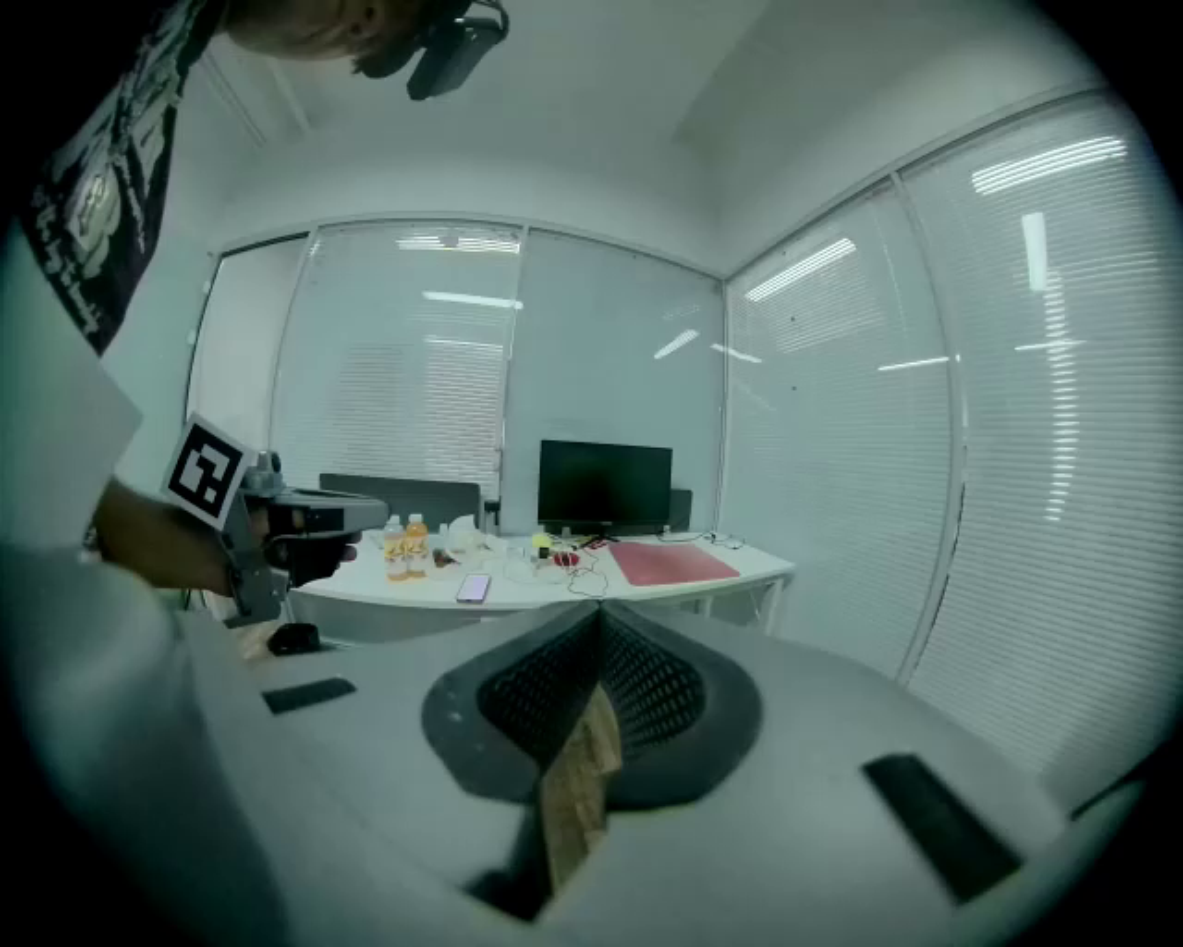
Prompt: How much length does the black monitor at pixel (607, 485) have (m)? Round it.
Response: ~0.62 m.

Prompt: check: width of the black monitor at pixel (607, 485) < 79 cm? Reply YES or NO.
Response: YES.

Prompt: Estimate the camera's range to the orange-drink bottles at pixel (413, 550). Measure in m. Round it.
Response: ~0.76 m.

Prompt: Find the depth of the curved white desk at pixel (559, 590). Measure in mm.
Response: ~816 mm.

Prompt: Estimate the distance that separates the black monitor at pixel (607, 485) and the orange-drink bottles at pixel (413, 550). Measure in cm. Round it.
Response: ~80 cm.

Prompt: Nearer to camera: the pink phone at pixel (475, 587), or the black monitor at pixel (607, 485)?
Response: The pink phone.

